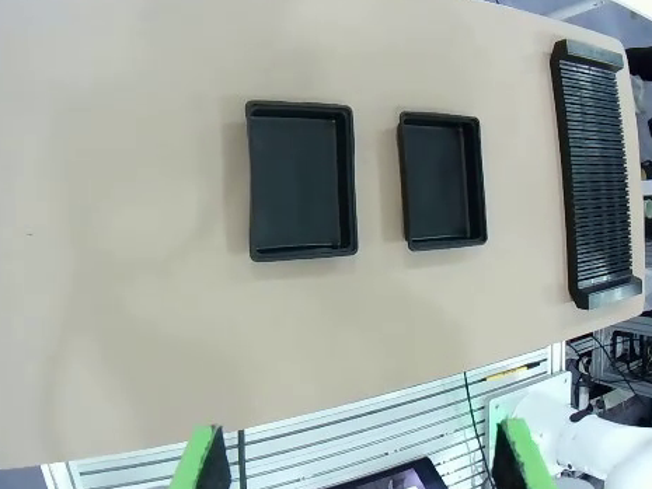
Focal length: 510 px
Between point (x=53, y=297) and point (x=422, y=404), how far is it in metres? Round it. Answer in JSON.
Answer: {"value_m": 0.65}
Which is at less depth: point (x=53, y=297) or point (x=422, y=404)? Answer in JSON.
Answer: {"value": "point (x=53, y=297)"}
I'm checking: point (x=379, y=18) further than 1m from the camera? Answer in JSON.
Answer: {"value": false}
What's the depth to point (x=233, y=440) in metres? Round it. Answer in JSON.
Answer: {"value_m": 0.74}
depth from camera for point (x=425, y=11)
[metres] Round it. Answer in JSON.
Answer: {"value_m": 0.70}
Which has the lower depth value, point (x=648, y=408) or point (x=206, y=290)? Answer in JSON.
Answer: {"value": "point (x=206, y=290)"}
Compute the norm of the vector from point (x=206, y=290) to point (x=648, y=408). [metres] Round it. Answer in JSON.
Answer: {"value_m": 2.84}
